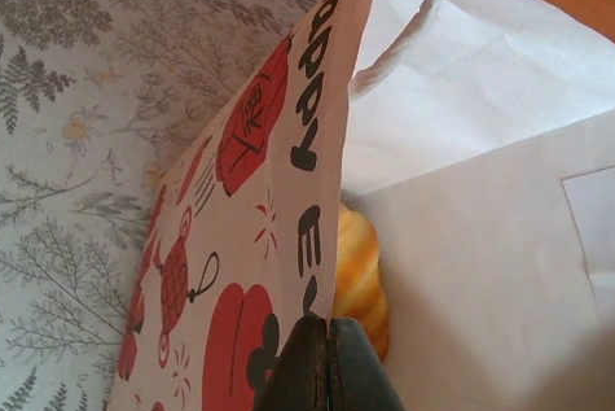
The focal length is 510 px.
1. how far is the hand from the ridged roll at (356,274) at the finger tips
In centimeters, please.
16
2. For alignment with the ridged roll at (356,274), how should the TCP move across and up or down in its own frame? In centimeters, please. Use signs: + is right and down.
(2, 9)
